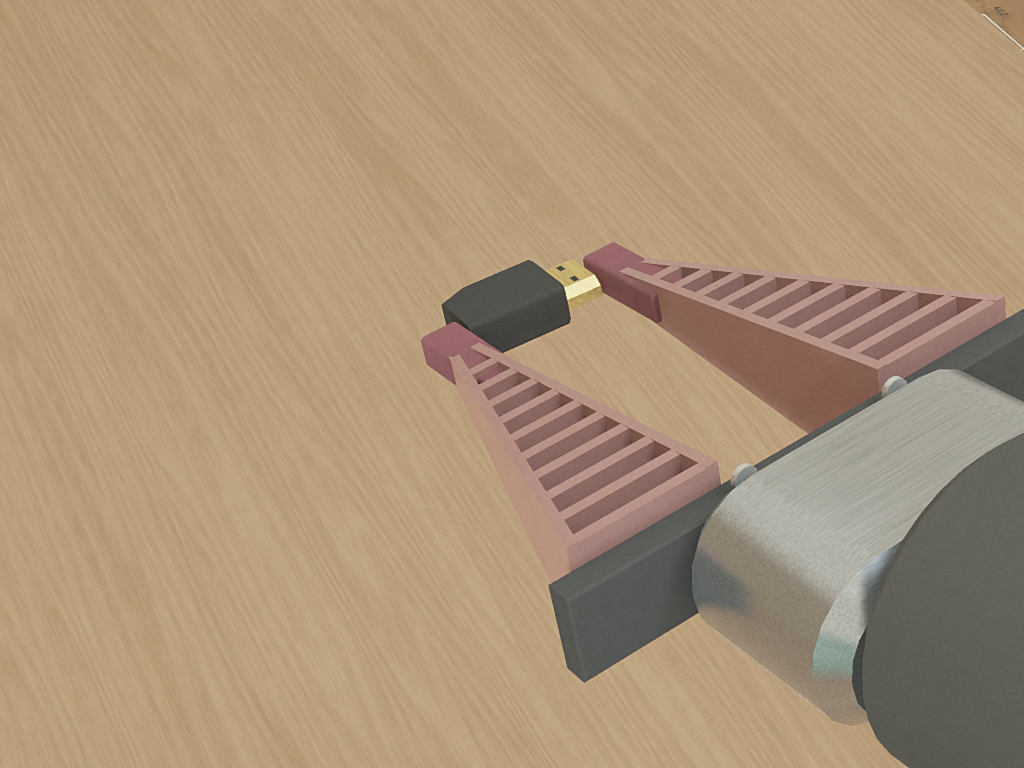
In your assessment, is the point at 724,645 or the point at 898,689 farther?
the point at 724,645

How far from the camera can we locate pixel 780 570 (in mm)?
268

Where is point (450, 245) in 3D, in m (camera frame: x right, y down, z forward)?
(-0.030, -0.069, 0.858)

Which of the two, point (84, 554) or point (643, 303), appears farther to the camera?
point (84, 554)

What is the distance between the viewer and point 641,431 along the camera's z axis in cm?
30.8

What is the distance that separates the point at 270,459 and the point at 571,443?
0.485 meters

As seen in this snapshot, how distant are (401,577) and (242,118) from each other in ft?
1.021

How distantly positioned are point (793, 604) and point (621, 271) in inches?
4.86

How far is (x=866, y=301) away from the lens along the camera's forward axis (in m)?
0.333

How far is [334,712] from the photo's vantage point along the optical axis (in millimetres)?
701

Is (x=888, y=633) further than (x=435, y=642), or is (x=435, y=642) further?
(x=435, y=642)

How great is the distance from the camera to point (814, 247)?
83.7 cm

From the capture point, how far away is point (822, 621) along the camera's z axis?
26.0cm

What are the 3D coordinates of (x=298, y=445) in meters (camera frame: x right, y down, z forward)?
(-0.097, 0.028, 0.788)

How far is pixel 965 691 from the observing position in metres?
0.240

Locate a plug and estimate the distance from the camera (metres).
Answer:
(521, 302), 0.367 metres

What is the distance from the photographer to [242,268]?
86.1 centimetres

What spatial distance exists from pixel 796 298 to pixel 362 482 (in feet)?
1.474
